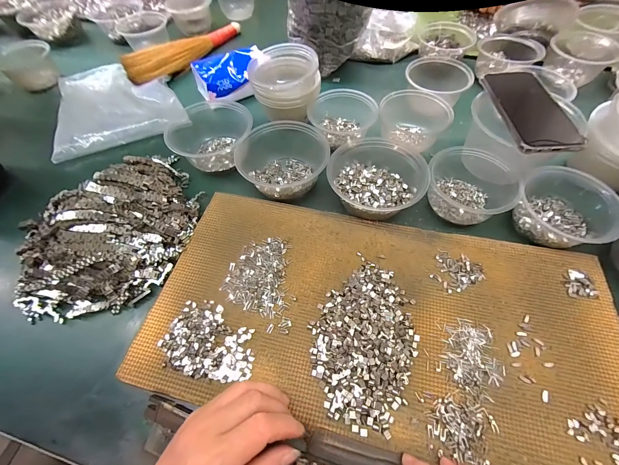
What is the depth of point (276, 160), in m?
0.386
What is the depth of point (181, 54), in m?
0.596
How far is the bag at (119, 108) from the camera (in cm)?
54.1
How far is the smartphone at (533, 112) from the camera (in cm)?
36.6
